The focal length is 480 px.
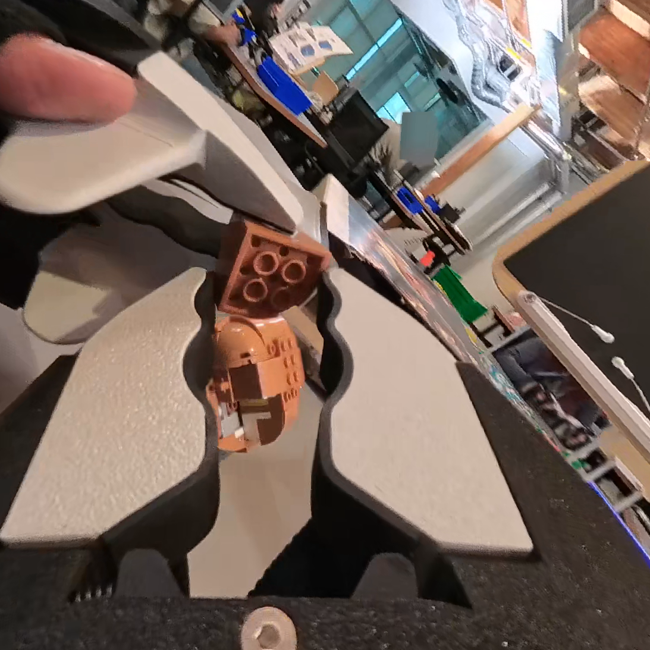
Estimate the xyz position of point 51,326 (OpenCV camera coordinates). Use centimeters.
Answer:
(-7.7, 0.0, 12.6)

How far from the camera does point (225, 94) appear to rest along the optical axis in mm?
3660

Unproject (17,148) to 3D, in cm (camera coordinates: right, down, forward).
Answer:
(-6.8, -3.9, 9.6)

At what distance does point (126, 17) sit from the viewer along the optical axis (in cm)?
11.4

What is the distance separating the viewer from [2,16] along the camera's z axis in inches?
3.55

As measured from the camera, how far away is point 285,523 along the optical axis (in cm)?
25.3

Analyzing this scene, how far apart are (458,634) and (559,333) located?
22.71 inches

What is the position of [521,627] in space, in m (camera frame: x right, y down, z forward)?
(0.022, 0.034, 0.060)

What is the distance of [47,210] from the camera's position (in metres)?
0.090

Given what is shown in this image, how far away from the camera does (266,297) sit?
0.130 meters

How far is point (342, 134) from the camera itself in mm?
4100

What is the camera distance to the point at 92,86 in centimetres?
10.0

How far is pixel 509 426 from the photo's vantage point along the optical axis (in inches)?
3.39
